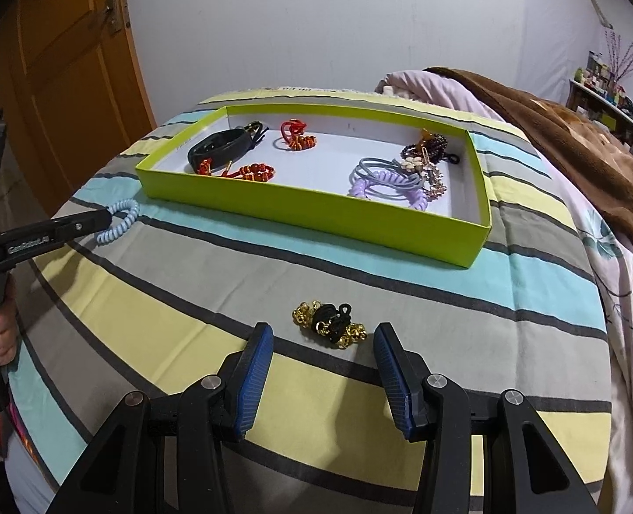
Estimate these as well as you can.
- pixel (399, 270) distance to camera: 14.8 cm
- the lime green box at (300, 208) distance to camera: 15.8 cm
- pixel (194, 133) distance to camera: 25.3 cm
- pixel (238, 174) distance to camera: 20.7 cm
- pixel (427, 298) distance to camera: 13.5 cm
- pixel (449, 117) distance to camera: 30.6 cm
